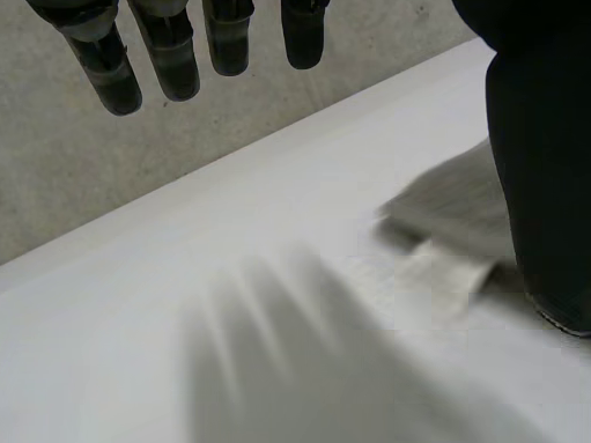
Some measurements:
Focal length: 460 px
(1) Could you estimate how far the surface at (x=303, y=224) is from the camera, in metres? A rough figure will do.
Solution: ~0.35 metres.
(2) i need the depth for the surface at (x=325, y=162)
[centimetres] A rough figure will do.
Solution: ~46 centimetres.
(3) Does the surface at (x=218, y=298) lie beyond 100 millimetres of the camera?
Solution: Yes.
